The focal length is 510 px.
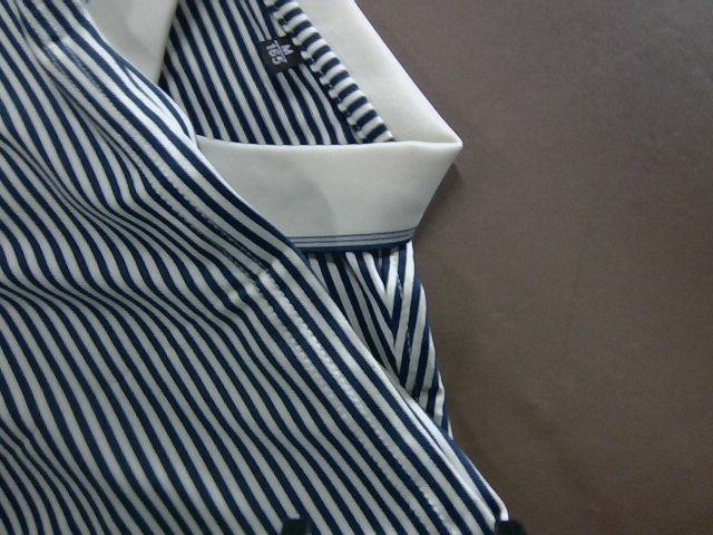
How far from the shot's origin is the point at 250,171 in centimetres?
19.8

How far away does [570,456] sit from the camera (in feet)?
0.60

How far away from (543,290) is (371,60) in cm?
11.0

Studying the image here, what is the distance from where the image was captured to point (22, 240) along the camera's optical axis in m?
0.20

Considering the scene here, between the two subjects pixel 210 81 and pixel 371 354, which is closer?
pixel 371 354

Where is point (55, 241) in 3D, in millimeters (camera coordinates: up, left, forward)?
(9, 115, 196)

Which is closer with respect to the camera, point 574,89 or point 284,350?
point 284,350

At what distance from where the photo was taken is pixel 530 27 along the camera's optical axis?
0.679 ft

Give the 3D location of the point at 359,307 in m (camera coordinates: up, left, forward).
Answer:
(-0.015, -0.001, 0.193)

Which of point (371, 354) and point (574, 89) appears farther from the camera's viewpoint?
point (574, 89)

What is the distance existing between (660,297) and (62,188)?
22.7 cm

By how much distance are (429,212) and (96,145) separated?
129mm

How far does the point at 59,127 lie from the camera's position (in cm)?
20.0

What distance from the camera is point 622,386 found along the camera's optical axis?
18.6 cm

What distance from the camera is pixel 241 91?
20.6 cm

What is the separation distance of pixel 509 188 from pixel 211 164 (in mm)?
116

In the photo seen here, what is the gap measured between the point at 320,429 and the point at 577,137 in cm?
14.6

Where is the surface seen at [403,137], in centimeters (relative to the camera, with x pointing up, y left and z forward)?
(4.8, -1.7, 19.4)

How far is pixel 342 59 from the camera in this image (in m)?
0.20

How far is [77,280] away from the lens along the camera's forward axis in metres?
0.19

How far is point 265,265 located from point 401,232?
0.05 m
